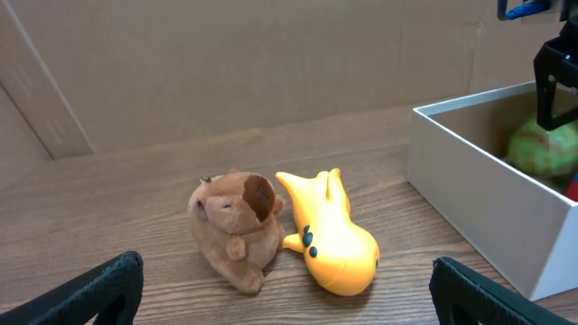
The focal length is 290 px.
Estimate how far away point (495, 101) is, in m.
0.354
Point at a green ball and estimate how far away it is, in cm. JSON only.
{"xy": [543, 150], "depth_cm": 31.1}
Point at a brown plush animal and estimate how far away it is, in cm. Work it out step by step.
Position in the image: (236, 206)
Edge pixels: (214, 267), (257, 174)
Apparent span = √((257 - 214)² + (267 - 174)²) = 102 px
Physical span ≈ 9.4 cm
Depth = focal length · physical span / apparent span = 290 · 9.4 / 102 = 26.7 cm
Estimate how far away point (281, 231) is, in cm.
32.9
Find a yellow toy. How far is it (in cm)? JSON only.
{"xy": [336, 244], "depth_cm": 23.8}
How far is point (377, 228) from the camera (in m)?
0.324
